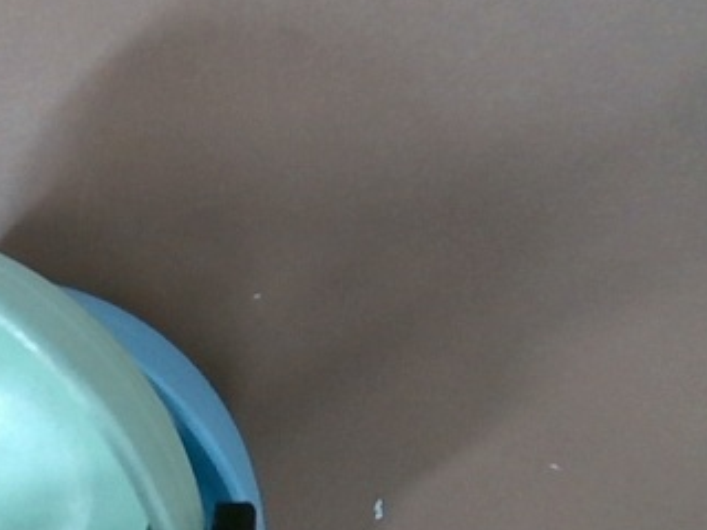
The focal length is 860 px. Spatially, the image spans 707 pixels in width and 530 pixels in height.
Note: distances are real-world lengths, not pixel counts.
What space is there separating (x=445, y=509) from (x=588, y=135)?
106 mm

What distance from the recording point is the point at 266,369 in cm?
22.9

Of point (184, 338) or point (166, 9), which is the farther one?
point (184, 338)

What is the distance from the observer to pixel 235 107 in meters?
0.211

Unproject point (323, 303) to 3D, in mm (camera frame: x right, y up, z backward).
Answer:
(-8, -10, -223)

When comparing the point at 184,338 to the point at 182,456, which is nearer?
the point at 182,456

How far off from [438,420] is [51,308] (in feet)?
0.407

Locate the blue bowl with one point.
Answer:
(197, 433)

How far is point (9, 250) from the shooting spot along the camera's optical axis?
8.78 inches

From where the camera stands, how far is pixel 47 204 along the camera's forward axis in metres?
0.220

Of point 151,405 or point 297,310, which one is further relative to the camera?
point 297,310

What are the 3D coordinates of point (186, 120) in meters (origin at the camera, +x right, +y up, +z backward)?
(-0.042, 0.037, -0.212)

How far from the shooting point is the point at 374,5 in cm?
20.2

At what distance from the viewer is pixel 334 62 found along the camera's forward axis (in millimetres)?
206

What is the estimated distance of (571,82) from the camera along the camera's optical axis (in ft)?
0.668

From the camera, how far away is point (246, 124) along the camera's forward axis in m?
0.212

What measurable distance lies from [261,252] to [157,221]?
28mm
